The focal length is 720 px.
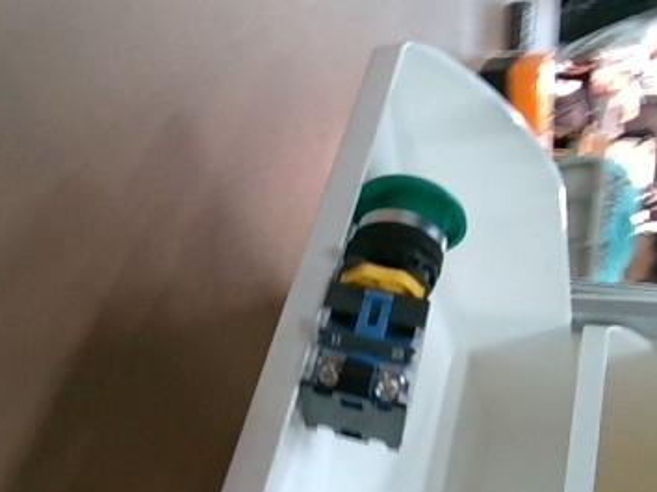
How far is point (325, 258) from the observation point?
20.5 cm

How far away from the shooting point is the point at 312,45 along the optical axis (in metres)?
0.398

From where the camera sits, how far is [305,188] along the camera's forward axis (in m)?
0.402

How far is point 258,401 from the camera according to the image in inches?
6.77

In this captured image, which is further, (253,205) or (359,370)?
(253,205)

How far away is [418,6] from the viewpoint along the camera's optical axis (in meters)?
0.583

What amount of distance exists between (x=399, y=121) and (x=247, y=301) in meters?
0.114

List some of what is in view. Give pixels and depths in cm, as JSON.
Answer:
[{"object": "green-capped button", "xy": [390, 318], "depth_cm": 19.4}]

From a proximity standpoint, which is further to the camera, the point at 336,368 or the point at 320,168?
the point at 320,168

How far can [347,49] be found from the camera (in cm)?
45.0

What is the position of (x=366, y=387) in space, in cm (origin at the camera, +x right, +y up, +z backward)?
(0.9, -3.6, -18.4)

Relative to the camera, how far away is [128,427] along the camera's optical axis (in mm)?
260

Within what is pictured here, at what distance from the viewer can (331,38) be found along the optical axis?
423 millimetres

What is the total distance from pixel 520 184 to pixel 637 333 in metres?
0.111

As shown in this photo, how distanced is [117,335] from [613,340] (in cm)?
25.3

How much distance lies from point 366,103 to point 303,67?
0.155 meters

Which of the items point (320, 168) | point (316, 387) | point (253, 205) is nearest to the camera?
point (316, 387)

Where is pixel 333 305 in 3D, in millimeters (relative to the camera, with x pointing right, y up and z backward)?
(1, -16, -194)
